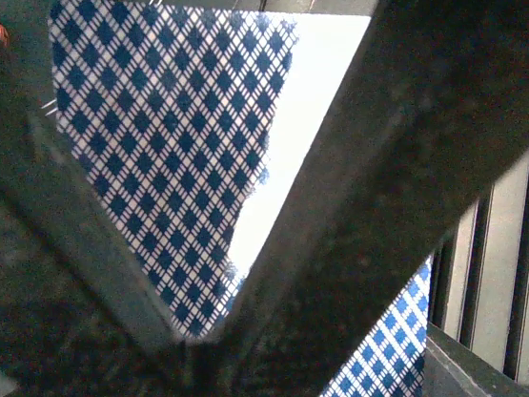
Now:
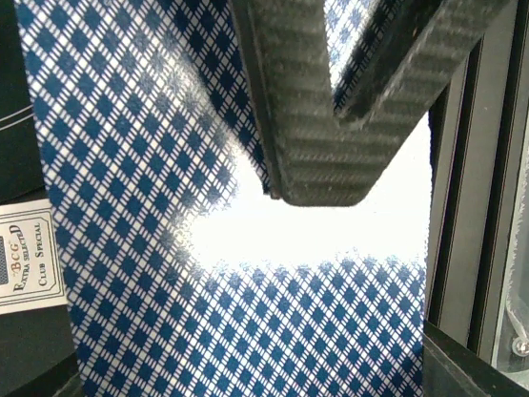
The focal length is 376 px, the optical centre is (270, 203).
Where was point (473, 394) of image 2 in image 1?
on the gripper
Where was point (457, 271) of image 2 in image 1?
[493, 263]
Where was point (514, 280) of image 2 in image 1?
out of view
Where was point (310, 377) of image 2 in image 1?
moved
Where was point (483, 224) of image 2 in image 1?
[522, 212]
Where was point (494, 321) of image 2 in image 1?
out of view
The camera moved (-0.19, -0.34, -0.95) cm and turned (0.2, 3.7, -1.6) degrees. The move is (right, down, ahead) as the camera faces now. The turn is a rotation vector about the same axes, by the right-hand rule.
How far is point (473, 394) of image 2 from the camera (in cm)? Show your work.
In image 1: it moves with the camera, so can't triangulate
Depth by eye ≈ 6.1 cm
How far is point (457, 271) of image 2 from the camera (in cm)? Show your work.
In image 1: (493, 263)
Lens distortion: small
With the camera's turn undone = (493, 263) rotated by (-0.2, -3.7, 1.6) degrees = (460, 268)
Shift in x = 460 - 457 = 3 px, too small to triangulate
Depth by eye ≈ 25.0 cm
